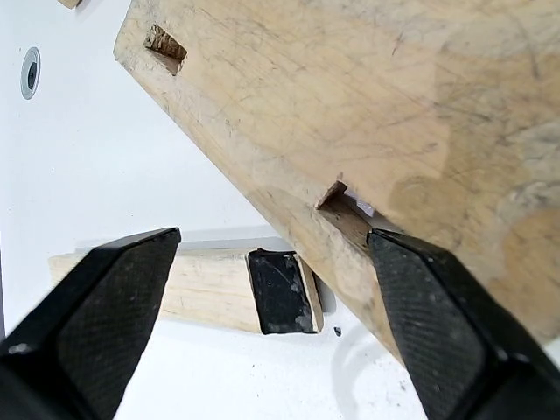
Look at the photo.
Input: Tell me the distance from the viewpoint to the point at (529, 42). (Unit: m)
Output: About 0.080 m.
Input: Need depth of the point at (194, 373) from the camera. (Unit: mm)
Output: About 176 mm.
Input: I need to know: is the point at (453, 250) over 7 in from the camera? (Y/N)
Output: N.
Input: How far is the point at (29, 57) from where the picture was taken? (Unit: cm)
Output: About 28.9 cm.
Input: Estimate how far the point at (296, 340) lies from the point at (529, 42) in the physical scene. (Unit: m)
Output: About 0.150 m.
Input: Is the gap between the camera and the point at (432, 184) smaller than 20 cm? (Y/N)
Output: Y.
